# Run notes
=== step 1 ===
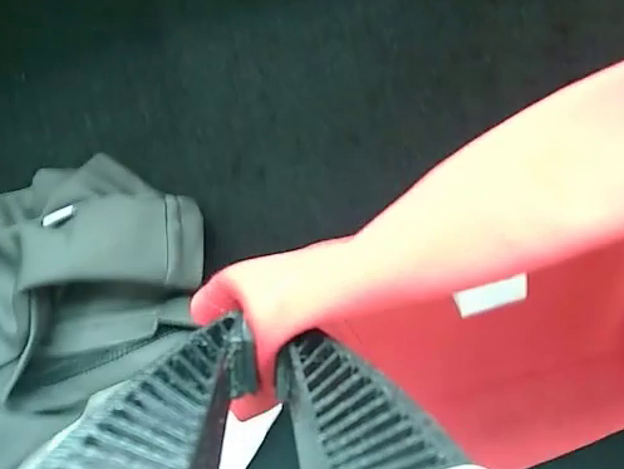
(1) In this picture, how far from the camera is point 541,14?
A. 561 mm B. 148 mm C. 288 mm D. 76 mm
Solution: C. 288 mm
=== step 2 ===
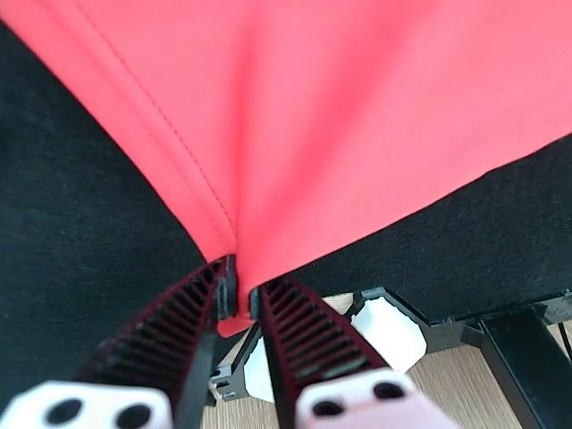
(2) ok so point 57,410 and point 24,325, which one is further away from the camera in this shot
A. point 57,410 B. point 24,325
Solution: B. point 24,325
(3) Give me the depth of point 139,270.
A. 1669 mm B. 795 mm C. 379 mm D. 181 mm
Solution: D. 181 mm
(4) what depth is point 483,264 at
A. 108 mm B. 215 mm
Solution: B. 215 mm
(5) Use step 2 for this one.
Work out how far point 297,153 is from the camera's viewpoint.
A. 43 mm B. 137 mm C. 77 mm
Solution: B. 137 mm
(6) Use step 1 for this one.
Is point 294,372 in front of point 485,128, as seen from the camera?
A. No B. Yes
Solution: B. Yes
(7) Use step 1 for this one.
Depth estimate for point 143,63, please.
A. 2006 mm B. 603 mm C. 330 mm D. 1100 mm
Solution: C. 330 mm
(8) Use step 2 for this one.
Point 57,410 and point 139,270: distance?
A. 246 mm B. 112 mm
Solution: B. 112 mm
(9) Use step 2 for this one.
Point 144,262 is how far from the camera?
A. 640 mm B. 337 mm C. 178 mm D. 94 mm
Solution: C. 178 mm
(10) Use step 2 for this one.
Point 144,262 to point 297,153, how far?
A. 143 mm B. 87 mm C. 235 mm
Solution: B. 87 mm
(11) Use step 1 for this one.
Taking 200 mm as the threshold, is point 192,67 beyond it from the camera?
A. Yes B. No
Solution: A. Yes
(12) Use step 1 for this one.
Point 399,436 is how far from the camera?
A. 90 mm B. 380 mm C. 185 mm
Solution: A. 90 mm
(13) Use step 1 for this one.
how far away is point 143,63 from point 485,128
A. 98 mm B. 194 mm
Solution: B. 194 mm
